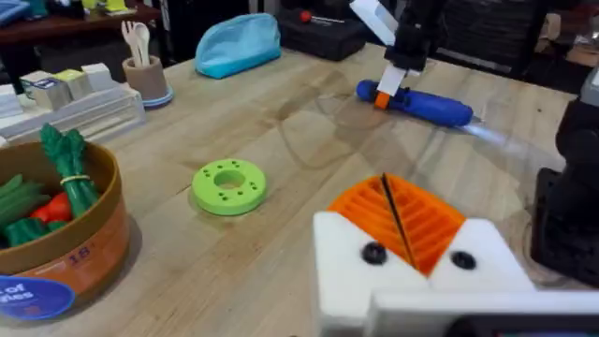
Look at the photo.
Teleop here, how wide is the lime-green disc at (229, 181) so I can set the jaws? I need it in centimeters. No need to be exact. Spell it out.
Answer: Nine centimetres.
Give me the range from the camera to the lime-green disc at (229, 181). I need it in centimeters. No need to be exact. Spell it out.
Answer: Forty-three centimetres.
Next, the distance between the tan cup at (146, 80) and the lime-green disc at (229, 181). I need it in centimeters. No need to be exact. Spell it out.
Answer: Twenty-five centimetres.
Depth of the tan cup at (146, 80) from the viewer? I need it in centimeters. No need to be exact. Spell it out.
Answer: Fifty-five centimetres.
